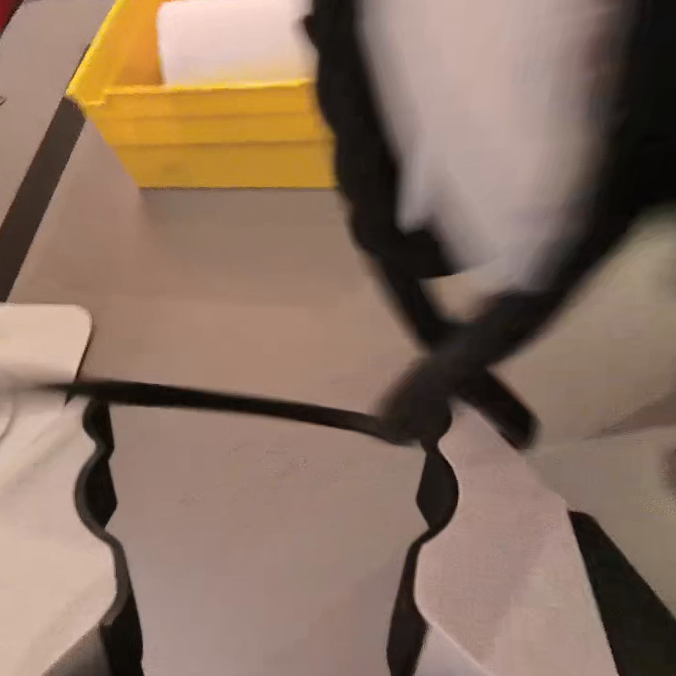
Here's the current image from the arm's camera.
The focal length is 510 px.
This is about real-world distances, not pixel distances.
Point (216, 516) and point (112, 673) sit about 27.7 cm from each other.
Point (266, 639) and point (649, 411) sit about 27.5 cm from each other.
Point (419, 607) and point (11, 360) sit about 44.9 cm from each other.
